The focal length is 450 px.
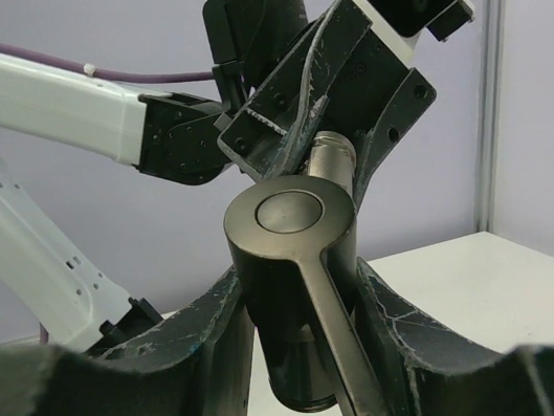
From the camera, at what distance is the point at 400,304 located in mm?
99

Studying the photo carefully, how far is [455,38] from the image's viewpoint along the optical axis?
841 millimetres

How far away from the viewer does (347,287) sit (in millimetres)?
103

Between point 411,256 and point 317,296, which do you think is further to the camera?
point 411,256

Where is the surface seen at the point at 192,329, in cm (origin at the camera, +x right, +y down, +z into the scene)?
(-1.6, 2.3, 8.7)

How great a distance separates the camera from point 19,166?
658 millimetres

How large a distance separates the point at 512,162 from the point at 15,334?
93.3cm

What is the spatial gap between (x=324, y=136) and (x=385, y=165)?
2.323 ft

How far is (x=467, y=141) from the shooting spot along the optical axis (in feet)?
2.993

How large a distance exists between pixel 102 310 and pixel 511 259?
2.334ft

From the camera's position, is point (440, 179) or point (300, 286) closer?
point (300, 286)

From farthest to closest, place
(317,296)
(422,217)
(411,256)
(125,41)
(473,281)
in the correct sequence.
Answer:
(422,217)
(411,256)
(473,281)
(125,41)
(317,296)

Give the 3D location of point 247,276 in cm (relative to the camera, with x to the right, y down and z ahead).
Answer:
(-0.6, 1.5, 9.9)

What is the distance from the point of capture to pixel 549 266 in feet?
2.504

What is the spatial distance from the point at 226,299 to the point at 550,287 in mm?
751

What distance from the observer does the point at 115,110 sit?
33.4 centimetres

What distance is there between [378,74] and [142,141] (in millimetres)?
180

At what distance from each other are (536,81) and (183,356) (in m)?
0.909

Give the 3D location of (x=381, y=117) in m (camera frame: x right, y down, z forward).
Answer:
(0.052, -0.045, 0.222)

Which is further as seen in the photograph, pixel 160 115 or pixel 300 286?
pixel 160 115

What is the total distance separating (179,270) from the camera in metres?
0.777

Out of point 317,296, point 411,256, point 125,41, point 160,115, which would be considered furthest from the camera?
point 411,256

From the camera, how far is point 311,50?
0.695 feet
